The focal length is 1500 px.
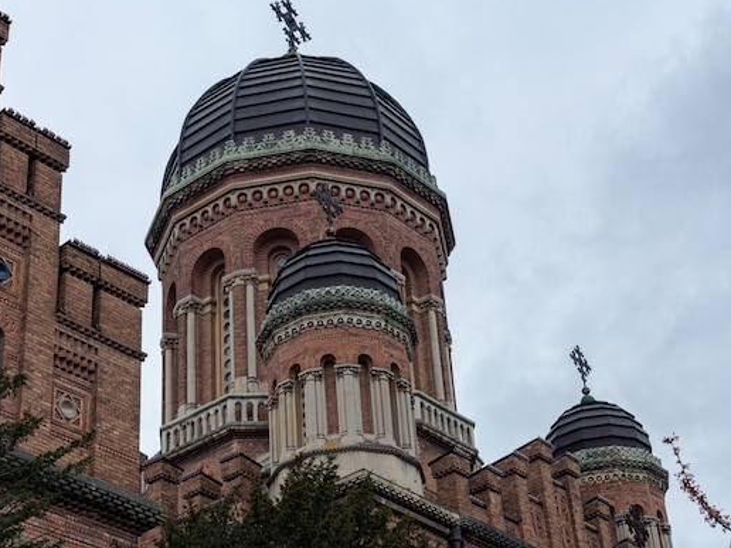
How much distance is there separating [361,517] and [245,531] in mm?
1288

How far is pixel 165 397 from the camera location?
33228 millimetres

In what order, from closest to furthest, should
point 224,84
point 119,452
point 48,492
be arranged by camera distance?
point 48,492
point 119,452
point 224,84

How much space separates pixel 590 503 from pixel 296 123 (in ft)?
38.5

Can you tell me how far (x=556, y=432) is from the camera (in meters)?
37.5

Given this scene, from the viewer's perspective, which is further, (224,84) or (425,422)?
(224,84)

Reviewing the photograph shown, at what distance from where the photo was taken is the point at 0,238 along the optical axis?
19.1 meters

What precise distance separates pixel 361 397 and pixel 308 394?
2.97 feet

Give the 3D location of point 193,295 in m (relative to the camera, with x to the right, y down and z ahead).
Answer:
(-3.87, 0.48, 33.77)

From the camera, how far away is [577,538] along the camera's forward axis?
2738 cm

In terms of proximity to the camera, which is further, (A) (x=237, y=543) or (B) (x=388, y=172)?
(B) (x=388, y=172)

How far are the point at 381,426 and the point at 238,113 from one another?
13.2 m

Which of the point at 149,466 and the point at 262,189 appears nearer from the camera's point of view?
the point at 149,466

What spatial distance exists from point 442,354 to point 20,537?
18678mm

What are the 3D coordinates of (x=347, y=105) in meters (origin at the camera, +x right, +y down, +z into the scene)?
(-0.43, -4.05, 36.07)

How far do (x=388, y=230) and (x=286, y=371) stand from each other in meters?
8.57

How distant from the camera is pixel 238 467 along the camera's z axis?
23380 millimetres

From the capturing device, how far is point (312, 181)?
1332 inches

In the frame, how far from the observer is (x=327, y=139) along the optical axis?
114ft

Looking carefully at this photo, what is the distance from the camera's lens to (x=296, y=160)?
34177 mm

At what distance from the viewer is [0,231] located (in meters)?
19.2

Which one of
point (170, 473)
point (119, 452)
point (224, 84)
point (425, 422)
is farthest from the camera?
point (224, 84)

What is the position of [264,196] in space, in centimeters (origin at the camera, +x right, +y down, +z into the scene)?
(-229, -176, 3392)
